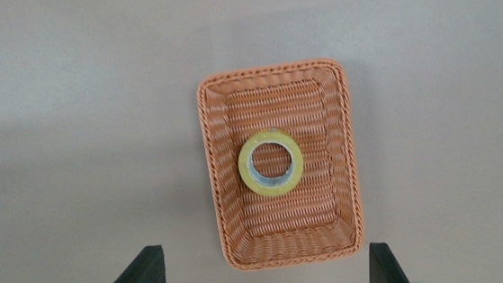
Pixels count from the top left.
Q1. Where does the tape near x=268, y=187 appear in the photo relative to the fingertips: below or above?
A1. above

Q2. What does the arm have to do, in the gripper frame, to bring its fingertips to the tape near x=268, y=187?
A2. 0.9in to the left, 3.9in down, 16.8in forward

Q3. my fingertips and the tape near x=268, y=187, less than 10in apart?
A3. nope

